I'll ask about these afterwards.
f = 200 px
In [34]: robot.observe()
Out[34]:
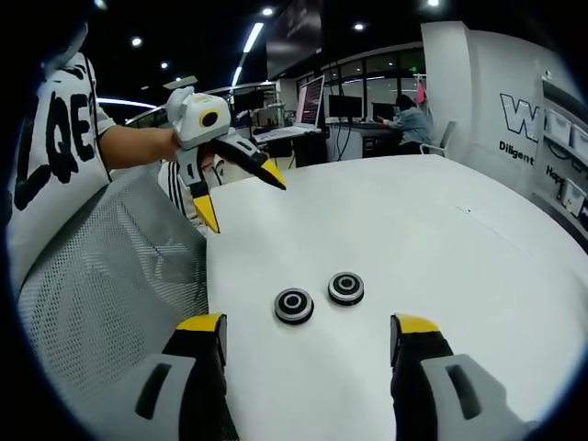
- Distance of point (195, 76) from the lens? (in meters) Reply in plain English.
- It's about 2.97 meters away.
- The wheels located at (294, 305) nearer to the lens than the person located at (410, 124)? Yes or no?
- Yes
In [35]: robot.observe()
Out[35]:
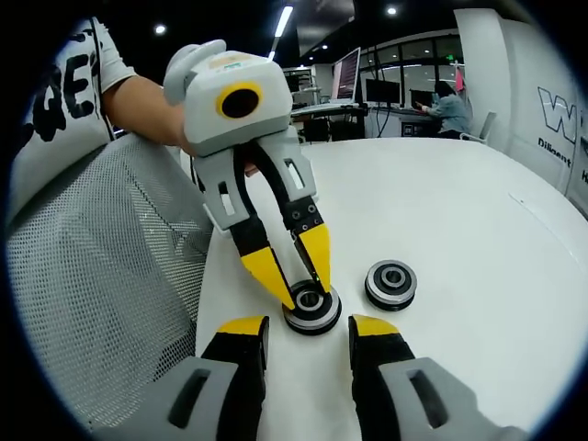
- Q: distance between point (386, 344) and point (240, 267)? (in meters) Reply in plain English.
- roughly 0.16 meters
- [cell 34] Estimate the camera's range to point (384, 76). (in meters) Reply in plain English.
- 2.69 meters or so.
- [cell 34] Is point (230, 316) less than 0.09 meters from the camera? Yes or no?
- No
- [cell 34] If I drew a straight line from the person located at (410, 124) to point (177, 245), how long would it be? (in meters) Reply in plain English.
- About 2.24 meters, straight-line.
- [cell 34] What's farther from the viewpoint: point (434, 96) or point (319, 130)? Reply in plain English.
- It's point (434, 96).
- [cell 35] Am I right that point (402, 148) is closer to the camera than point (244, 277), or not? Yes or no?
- No
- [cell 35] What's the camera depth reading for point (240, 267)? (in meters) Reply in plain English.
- I'd estimate 0.19 meters.
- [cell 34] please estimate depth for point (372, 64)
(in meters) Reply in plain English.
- Maybe 2.74 meters.
